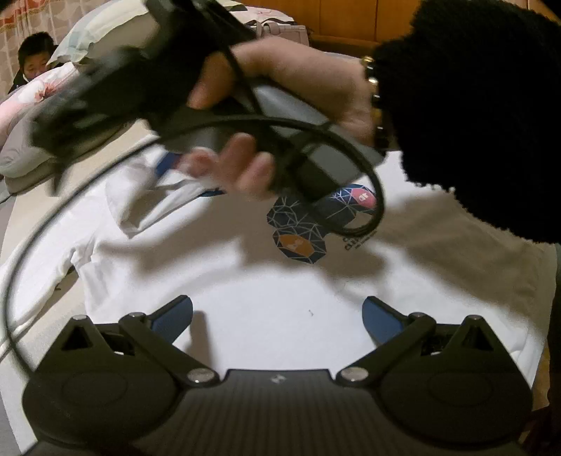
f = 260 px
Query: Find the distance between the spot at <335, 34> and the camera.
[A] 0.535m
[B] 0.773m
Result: [B] 0.773m
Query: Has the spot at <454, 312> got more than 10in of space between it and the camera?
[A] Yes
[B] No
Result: [B] No
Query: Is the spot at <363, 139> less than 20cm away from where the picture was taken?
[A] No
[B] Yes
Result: [B] Yes
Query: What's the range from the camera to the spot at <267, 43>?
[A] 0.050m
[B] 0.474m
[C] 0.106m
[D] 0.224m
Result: [C] 0.106m
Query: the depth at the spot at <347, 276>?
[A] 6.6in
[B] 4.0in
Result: [A] 6.6in
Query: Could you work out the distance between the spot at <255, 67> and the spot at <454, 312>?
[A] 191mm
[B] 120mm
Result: [A] 191mm
